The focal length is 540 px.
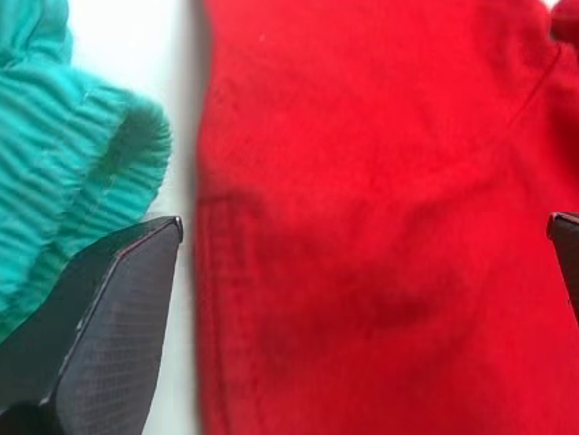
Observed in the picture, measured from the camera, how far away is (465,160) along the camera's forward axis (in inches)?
5.63

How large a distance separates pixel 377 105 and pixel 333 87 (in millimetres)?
14

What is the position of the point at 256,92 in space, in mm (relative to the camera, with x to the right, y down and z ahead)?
(-7, -27, 118)

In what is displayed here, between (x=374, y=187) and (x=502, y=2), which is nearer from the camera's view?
(x=374, y=187)

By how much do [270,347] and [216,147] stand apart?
0.04 meters

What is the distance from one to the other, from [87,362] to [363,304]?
59 millimetres

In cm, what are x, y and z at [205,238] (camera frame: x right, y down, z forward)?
(-1.6, 0.4, 10.1)

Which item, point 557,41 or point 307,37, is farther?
point 557,41

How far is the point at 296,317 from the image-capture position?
0.10 meters

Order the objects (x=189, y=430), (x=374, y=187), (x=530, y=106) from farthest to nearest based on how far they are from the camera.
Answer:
(x=530, y=106)
(x=374, y=187)
(x=189, y=430)

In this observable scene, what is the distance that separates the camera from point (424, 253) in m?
0.12

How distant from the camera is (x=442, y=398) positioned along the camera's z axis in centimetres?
10.7

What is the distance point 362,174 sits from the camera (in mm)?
121

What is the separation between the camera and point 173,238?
0.10 metres

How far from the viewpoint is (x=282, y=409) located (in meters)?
0.09

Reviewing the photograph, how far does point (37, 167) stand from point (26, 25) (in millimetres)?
28

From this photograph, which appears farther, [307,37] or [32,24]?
[307,37]

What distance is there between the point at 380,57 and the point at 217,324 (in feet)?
0.30

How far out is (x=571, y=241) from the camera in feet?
0.30

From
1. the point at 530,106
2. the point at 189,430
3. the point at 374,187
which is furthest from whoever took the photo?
the point at 530,106

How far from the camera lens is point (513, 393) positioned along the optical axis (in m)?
0.11

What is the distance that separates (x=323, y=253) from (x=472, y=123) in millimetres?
74

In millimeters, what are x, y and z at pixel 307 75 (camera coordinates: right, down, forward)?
(4, -35, 129)
